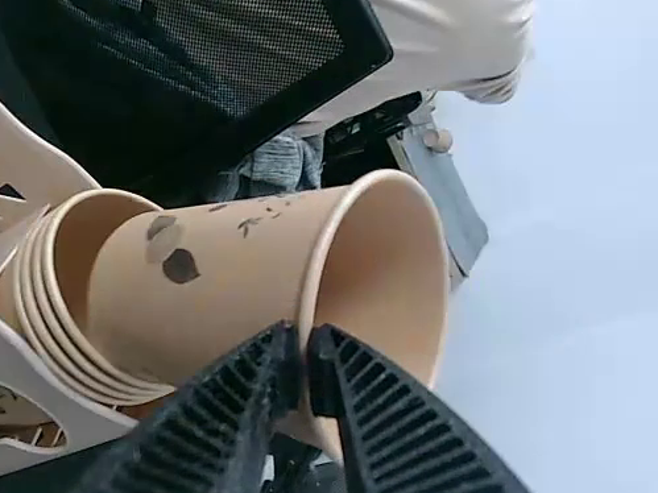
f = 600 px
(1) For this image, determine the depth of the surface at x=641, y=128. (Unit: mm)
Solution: ~1459 millimetres.
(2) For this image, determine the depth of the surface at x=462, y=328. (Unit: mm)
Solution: ~1494 millimetres.
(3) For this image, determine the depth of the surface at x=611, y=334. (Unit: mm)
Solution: ~1242 millimetres.
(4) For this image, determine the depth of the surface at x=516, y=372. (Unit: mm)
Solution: ~1296 millimetres.
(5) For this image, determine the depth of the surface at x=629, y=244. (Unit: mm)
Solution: ~1384 millimetres.
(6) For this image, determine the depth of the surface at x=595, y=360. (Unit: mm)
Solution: ~1202 millimetres.
